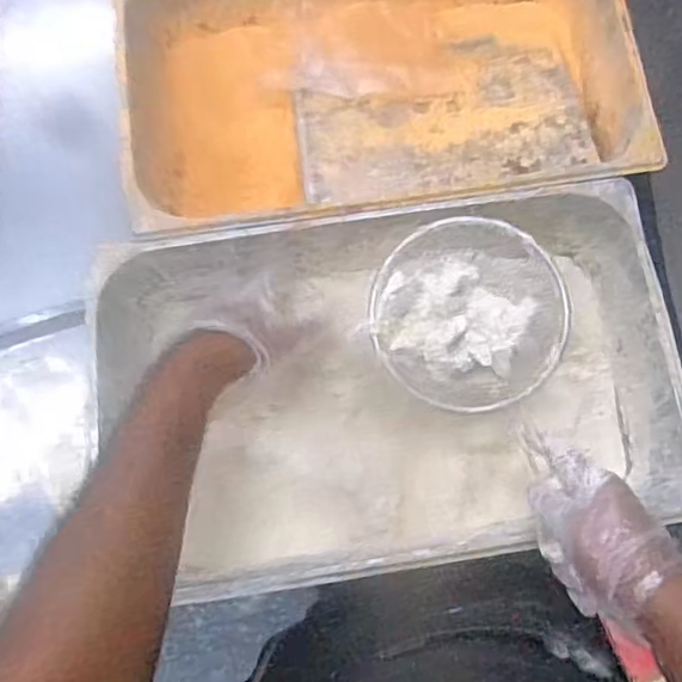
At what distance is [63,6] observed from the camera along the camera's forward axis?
0.908 m

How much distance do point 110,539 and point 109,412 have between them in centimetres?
20.8

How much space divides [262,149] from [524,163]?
30.9 cm

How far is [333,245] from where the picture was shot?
69.8cm

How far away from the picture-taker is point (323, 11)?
0.828m

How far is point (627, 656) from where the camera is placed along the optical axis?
1.554 ft

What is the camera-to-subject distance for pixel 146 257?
675mm

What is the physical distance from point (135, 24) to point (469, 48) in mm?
374

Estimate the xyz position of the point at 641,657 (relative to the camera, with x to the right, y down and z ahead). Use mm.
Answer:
(211, 221, 467)

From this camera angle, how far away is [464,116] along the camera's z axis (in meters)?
0.771

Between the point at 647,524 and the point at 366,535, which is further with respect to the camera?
the point at 366,535

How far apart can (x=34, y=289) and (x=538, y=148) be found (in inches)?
22.88

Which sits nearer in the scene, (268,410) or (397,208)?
(397,208)

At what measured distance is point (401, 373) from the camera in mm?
605

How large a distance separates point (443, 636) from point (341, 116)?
0.544 metres

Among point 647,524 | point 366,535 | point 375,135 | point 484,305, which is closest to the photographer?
point 647,524

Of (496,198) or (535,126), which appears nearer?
(496,198)

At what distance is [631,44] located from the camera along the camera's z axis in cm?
66.8

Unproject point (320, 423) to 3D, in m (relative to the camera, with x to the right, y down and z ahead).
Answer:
(-0.018, 0.084, 0.719)

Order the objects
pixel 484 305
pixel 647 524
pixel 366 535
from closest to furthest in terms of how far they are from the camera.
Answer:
pixel 647 524
pixel 484 305
pixel 366 535

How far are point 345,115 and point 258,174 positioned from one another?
0.417ft

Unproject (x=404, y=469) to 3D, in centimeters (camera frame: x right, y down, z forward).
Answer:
(6.6, 12.9, 69.8)

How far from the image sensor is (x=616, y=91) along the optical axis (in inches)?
27.76
